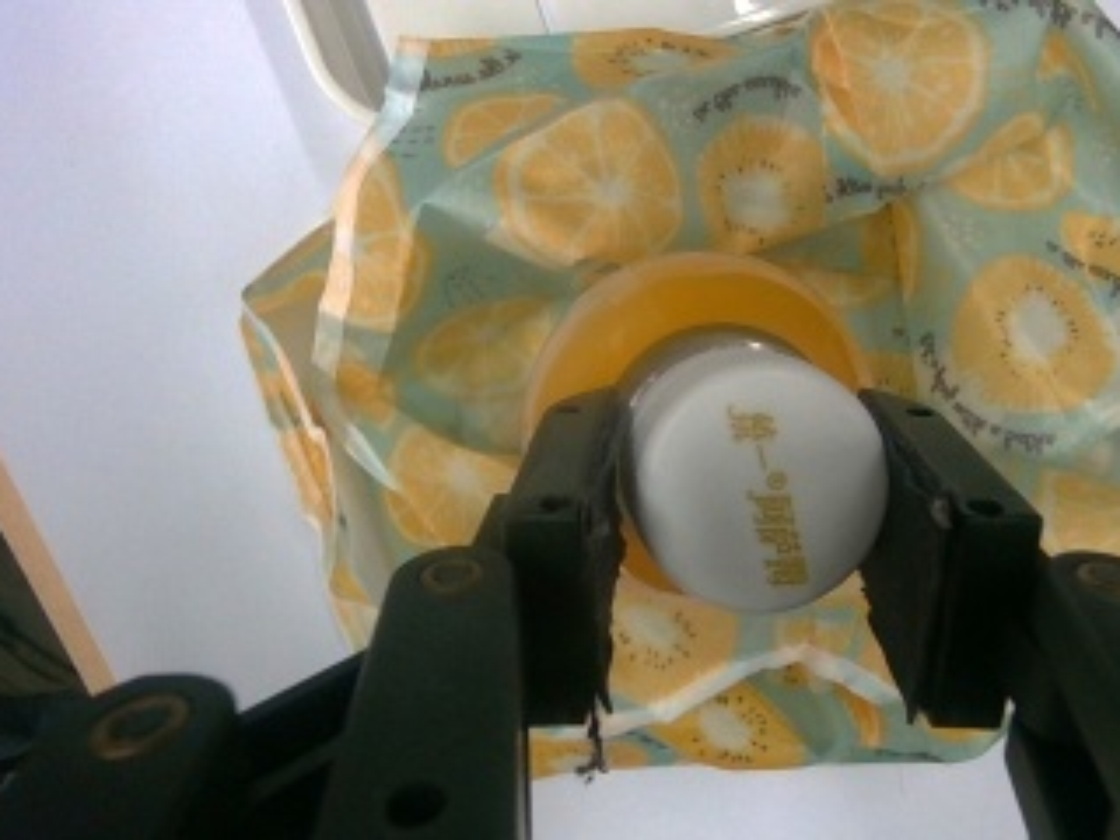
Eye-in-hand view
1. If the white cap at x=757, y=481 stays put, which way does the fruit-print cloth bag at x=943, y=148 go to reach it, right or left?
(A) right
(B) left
(B)
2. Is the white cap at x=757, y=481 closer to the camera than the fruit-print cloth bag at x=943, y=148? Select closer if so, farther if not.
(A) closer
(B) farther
(A)
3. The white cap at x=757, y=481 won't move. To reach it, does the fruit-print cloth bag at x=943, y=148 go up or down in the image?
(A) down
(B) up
(A)
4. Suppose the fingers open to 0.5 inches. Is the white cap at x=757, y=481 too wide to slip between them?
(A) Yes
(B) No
(A)
